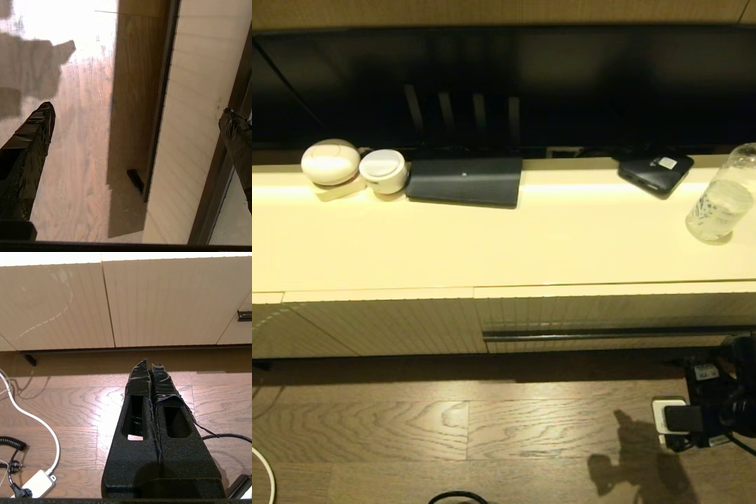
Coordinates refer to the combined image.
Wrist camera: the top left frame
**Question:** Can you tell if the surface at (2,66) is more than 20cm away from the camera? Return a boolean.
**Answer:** True

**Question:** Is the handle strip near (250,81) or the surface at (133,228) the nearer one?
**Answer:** handle strip near (250,81)

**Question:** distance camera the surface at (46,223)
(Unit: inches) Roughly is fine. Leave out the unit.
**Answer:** 20

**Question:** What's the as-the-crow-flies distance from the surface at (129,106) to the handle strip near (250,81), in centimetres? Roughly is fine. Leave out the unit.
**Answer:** 29

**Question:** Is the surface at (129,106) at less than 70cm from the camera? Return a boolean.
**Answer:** True

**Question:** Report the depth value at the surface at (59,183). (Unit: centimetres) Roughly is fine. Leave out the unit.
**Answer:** 49

